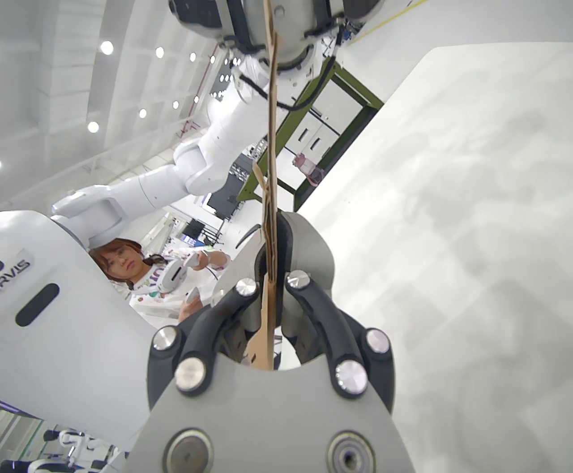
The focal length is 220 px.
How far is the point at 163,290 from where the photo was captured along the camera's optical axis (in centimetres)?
85.6

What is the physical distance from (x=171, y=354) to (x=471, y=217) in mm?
287

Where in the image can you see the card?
[271, 133]

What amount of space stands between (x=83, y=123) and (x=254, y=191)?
534.1cm

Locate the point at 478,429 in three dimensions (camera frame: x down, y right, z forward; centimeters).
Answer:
(15.2, 14.6, 13.2)

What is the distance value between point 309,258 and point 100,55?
5.92m

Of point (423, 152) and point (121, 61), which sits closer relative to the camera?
point (423, 152)

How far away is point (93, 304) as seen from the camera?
1.124ft

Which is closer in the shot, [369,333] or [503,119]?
[369,333]

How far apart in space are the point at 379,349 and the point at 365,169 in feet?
1.47

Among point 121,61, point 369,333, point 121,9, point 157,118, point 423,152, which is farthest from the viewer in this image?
point 157,118

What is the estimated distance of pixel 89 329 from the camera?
0.32 metres

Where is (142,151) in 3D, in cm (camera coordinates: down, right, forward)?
(-208.8, -395.4, 592.7)

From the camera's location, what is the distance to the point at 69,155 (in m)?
4.11

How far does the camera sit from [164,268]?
0.91m

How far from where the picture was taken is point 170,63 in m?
5.26

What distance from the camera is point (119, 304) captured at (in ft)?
1.30

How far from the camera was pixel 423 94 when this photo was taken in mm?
391
